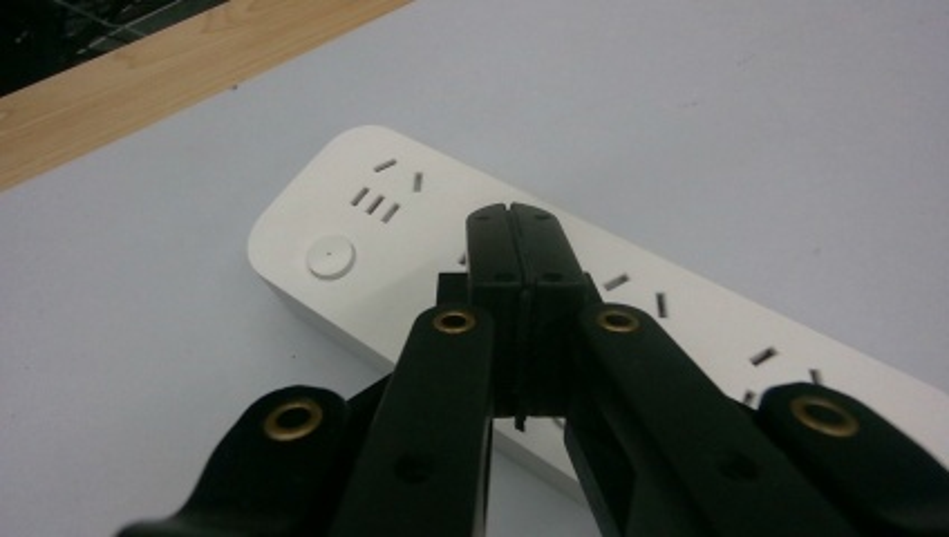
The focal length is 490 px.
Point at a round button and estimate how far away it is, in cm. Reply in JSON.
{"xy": [330, 256], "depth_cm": 14.7}
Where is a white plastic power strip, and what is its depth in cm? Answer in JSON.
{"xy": [356, 238], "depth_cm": 15.2}
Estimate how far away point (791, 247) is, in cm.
17.4
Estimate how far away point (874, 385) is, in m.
0.122
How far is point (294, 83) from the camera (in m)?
0.231
